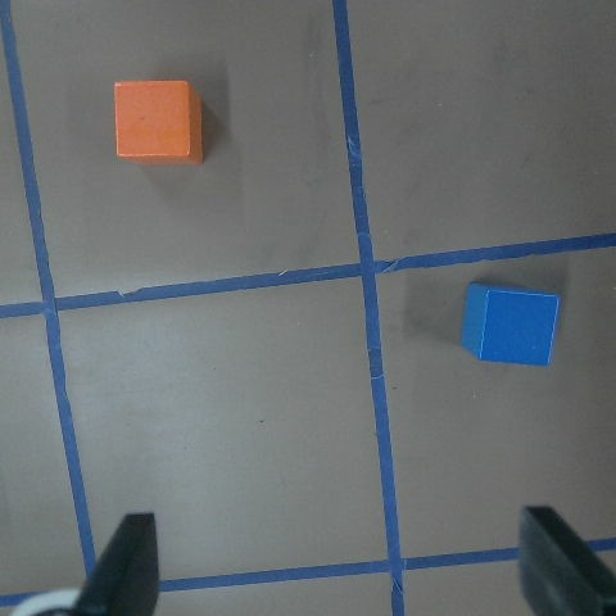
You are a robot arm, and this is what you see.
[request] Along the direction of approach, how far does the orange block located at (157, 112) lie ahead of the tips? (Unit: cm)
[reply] Approximately 24.9 centimeters.
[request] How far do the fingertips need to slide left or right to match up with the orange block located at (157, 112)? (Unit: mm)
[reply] Close to 100 millimeters to the left.
